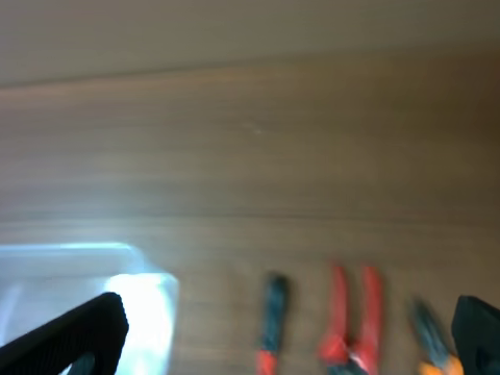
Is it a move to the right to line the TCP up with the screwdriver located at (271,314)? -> no
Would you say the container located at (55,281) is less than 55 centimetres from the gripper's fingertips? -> yes
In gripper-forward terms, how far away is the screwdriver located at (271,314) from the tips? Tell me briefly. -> About 19.0 centimetres, forward only.
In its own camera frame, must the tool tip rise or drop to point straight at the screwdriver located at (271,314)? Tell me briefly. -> Down from the camera's view.
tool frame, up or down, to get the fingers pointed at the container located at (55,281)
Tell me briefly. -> Move down.
